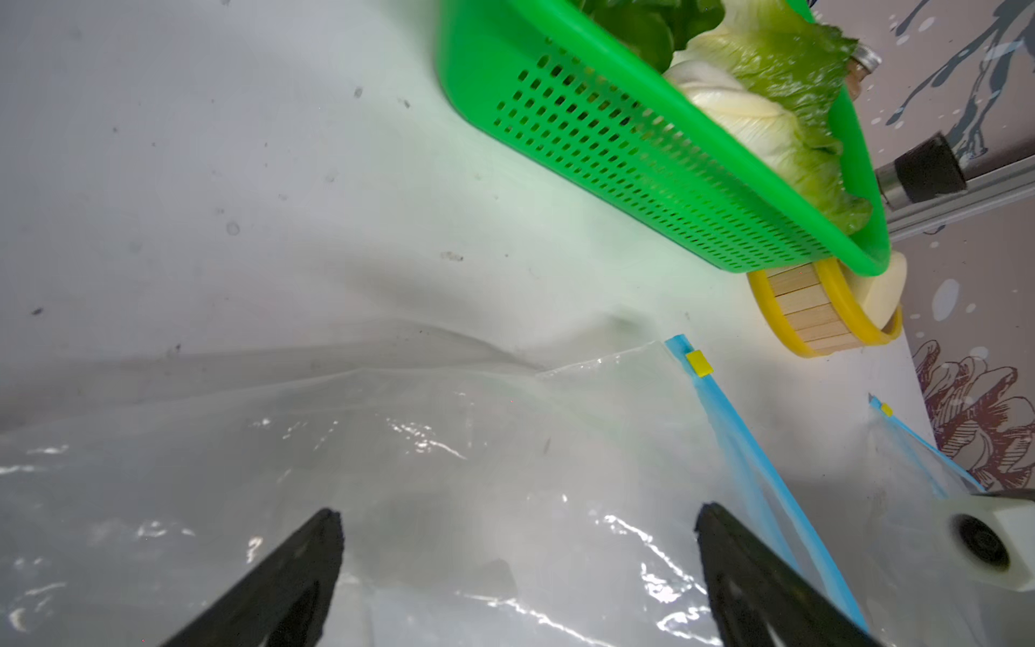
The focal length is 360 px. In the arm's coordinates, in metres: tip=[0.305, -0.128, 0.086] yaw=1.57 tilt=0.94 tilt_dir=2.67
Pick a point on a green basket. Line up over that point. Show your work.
Green basket: pixel (615, 145)
Going straight down, the gripper lands at: (423, 495)
Error right in the image ~ 0.078 m
Error up in the image ~ 0.167 m
Image right, in the arm's axes = (cos(yaw), sin(yaw)) = (cos(1.57), sin(1.57)) = (0.001, 1.000)
Image up, in the arm's axes = (-sin(yaw), cos(yaw)) = (-1.000, 0.001)
Move = error right * image right + error up * image up = 0.078 * (0.001, 1.000) + 0.167 * (-1.000, 0.001) = (-0.167, 0.078) m
Target = tip + move = (0.305, -0.128) + (-0.167, 0.078) = (0.138, -0.050) m
Distance to move = sqrt((-0.167)**2 + 0.078**2) = 0.184 m
Lined up before the move (within 0.02 m)? 0.184 >= 0.02, so no
